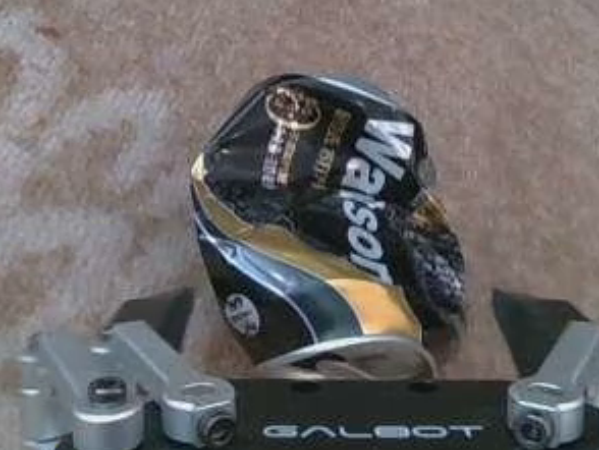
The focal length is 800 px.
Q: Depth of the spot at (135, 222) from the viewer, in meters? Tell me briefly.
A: From the lens, the spot at (135, 222) is about 0.252 meters away.
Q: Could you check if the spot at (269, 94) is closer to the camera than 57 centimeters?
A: Yep
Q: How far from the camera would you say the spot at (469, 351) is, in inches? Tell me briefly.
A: The range from the camera to the spot at (469, 351) is 11.7 inches.
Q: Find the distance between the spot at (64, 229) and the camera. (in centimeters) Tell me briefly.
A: In camera coordinates, the spot at (64, 229) has a depth of 23.9 centimeters.
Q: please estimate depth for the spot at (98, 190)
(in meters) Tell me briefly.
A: The depth of the spot at (98, 190) is 0.252 meters.
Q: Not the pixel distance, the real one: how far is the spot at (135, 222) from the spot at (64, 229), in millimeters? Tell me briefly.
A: Measured point to point, the spot at (135, 222) and the spot at (64, 229) are 23 millimeters apart.
